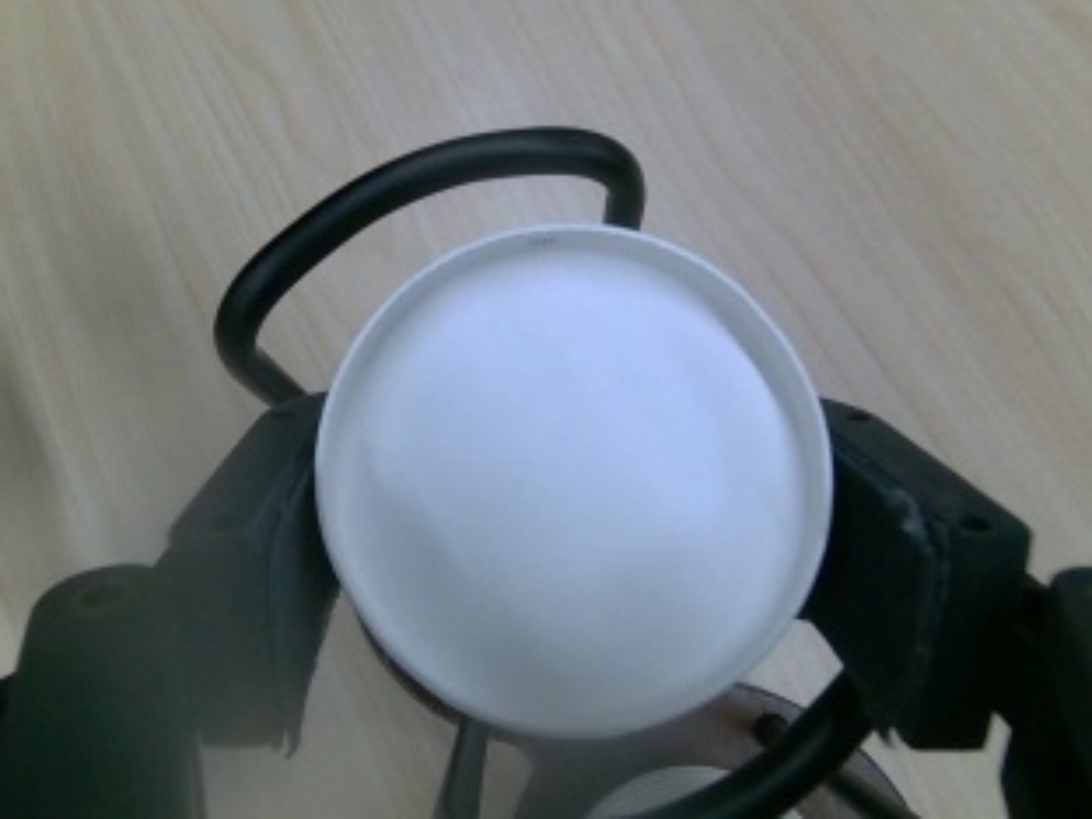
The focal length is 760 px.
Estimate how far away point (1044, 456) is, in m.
0.21
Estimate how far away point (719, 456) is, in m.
0.08
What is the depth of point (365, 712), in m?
0.21
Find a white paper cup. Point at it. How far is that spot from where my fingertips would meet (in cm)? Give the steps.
Where the fingertips would meet: pixel (552, 442), depth ≈ 11.2 cm
White paper cup: pixel (579, 477), depth ≈ 7.7 cm
Ahead = object depth − fingertip depth = 7.7 − 11.2 = -3.5 cm
Right of the fingertips ≈ 0.0 cm
Down from the fingertips ≈ 0.1 cm
Straight-line distance = √(ahead² + right² + down²) = √((-3.5)² + 0.0² + 0.1²) = 3.5 cm
